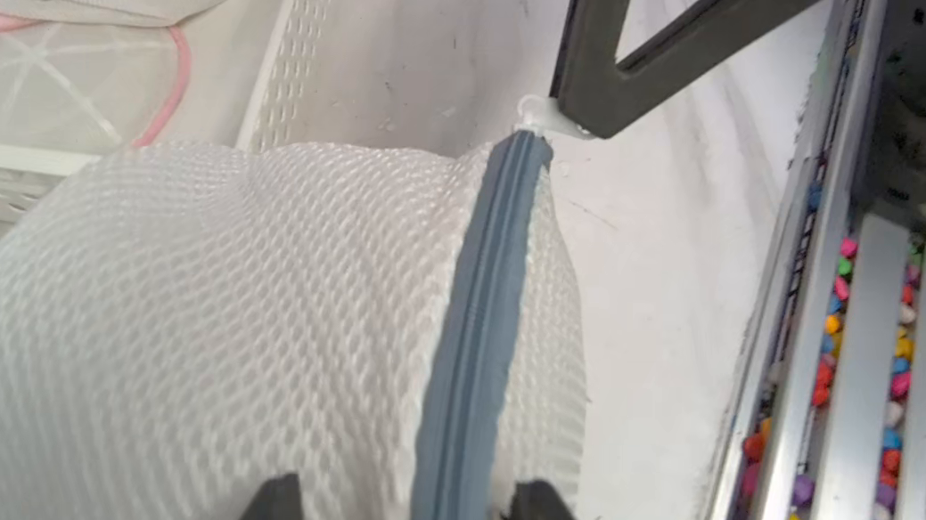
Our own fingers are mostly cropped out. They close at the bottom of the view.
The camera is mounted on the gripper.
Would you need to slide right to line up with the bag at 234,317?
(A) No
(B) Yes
(A) No
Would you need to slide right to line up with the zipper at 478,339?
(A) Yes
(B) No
(A) Yes
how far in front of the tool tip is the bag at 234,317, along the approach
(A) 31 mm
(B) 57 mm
(A) 31 mm
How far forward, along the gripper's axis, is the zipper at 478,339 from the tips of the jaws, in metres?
0.014 m
